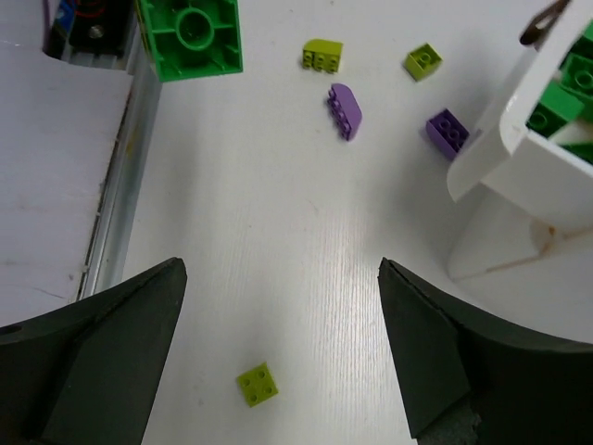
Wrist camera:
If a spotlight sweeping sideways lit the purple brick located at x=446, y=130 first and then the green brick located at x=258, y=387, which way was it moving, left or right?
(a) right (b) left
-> (b)
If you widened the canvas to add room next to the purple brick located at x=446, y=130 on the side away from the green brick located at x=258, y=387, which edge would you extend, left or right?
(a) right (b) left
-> (a)
